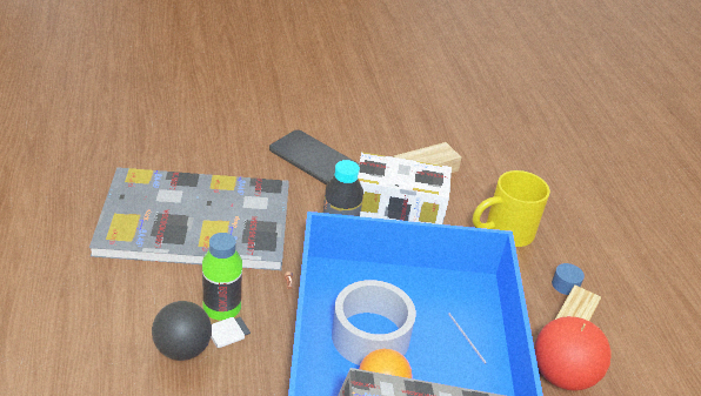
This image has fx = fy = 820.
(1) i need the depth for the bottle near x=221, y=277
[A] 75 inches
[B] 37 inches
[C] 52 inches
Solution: B
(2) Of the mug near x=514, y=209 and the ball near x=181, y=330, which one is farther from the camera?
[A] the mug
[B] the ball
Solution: A
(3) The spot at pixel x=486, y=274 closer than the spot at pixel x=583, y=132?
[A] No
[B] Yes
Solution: B
